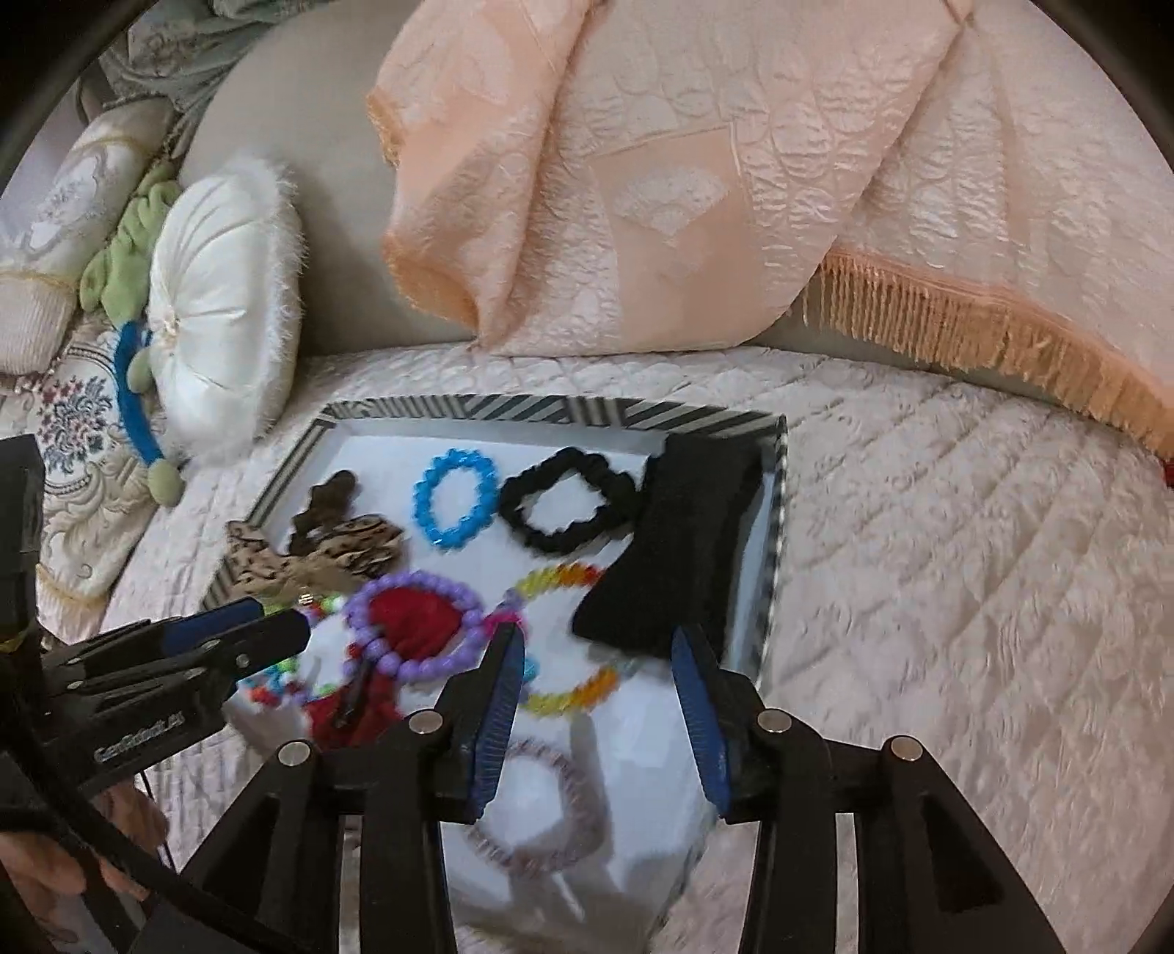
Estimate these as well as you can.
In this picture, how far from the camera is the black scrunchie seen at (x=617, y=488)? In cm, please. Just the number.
21.3
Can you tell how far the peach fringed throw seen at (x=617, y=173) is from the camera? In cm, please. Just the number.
21.1
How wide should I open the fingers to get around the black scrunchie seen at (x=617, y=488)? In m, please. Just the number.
0.060
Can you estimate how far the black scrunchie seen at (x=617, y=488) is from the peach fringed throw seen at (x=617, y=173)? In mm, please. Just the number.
191
